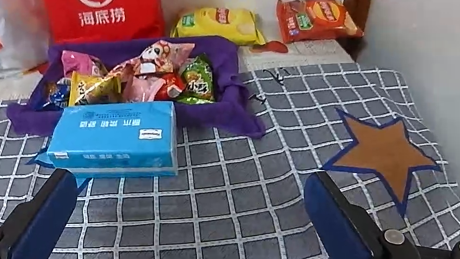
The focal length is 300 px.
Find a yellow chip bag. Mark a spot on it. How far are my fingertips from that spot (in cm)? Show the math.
Where the fingertips would meet: at (194, 172), depth ~ 12.9 cm
Yellow chip bag: at (234, 24), depth ~ 60.1 cm
Forward = object depth - fingertip depth = 60.1 - 12.9 = 47.2 cm
Right of the fingertips ~ 8.6 cm
Down from the fingertips ~ -17.2 cm
Total distance = sqrt(forward**2 + right**2 + down**2) = sqrt(47.2**2 + 8.6**2 + (-17.2)**2) = 51.0 cm
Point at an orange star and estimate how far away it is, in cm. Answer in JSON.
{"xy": [379, 149], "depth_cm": 35.3}
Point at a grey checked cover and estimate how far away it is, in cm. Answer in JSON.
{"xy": [213, 251], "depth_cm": 26.9}
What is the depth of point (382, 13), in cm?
56.9
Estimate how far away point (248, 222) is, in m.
0.30
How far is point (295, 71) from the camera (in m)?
0.51
